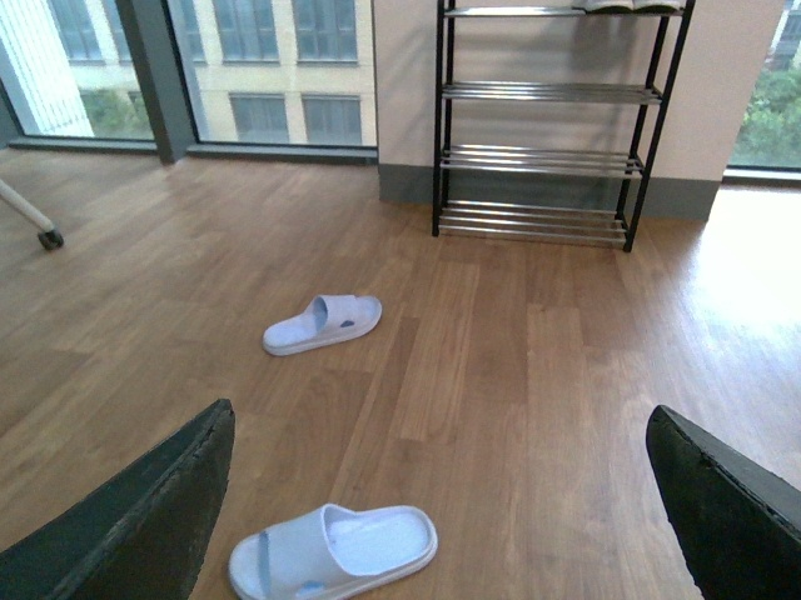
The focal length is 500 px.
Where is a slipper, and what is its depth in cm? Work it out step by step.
Location: (334, 553)
Opposite edges: (233, 551), (434, 551)
Span in pixels = 434 − 233 = 201 px
Actual span ≈ 23.5 cm
Depth = focal length × actual span ÷ span in pixels = 500 × 23.5 ÷ 201 = 58.5 cm
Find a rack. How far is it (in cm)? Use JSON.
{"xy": [518, 221], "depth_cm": 133.6}
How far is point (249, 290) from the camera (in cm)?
106.9
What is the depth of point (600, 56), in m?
1.167
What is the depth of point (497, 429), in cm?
74.6
